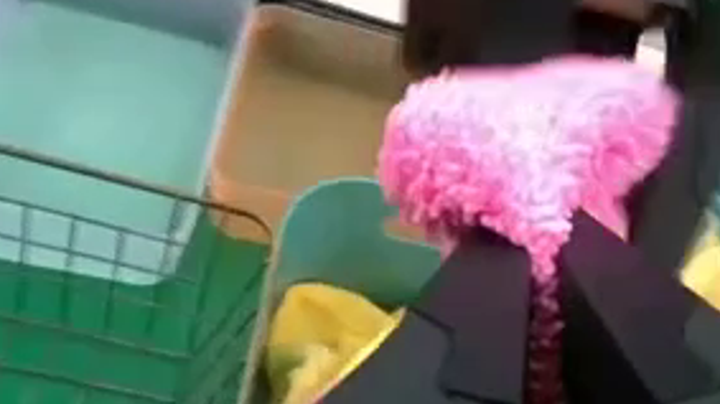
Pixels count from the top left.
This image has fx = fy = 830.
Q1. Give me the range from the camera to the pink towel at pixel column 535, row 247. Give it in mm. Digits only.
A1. 90

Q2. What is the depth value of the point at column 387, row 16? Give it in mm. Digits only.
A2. 770

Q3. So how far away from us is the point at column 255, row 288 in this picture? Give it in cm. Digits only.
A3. 56.8

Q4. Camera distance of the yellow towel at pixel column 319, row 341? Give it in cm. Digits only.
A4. 52.2

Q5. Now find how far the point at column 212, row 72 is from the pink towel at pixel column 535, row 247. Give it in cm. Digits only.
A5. 60.9

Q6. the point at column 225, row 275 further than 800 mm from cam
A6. no

